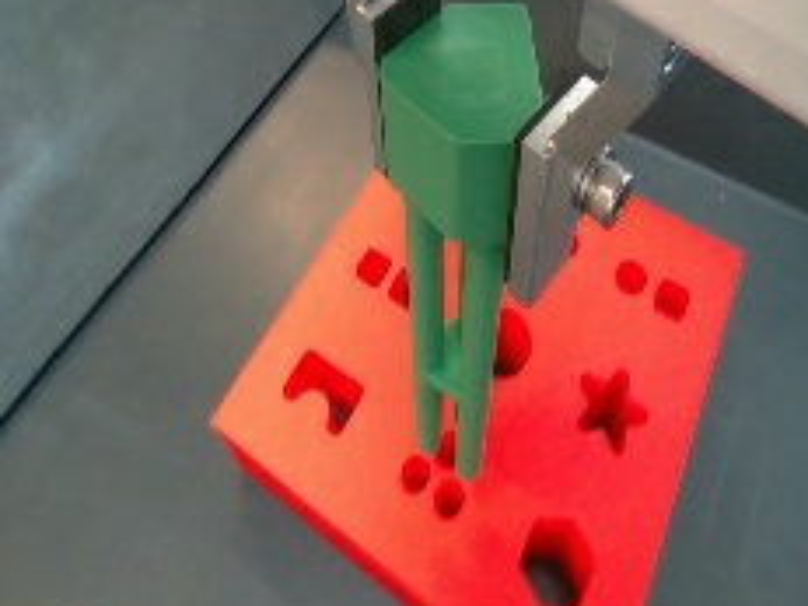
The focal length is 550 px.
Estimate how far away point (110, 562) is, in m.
0.314
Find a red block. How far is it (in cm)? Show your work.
Location: (540, 569)
Edge pixels: (247, 368), (677, 493)
Size in pixels = √((677 − 247)² + (493 − 368)²) = 448 px
True size ≈ 23.4 cm
Depth = focal length × true size ÷ size in pixels = 550 × 23.4 ÷ 448 = 28.7 cm
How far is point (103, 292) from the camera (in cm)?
39.0
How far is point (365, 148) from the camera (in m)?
0.445
